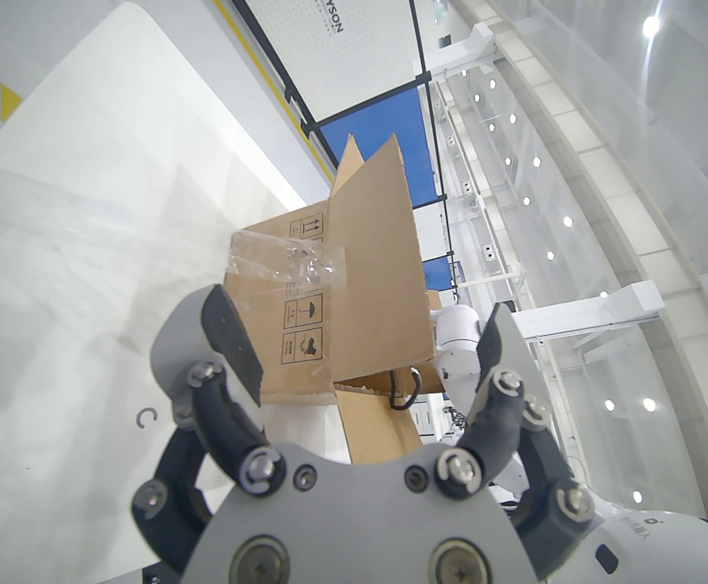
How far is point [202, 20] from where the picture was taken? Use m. 1.33 m
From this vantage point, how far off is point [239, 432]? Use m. 0.07 m
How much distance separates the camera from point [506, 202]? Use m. 6.59 m
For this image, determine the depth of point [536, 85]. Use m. 5.05 m
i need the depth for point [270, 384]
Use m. 0.27 m
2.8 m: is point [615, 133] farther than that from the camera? yes
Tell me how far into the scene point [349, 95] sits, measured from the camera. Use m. 2.19 m
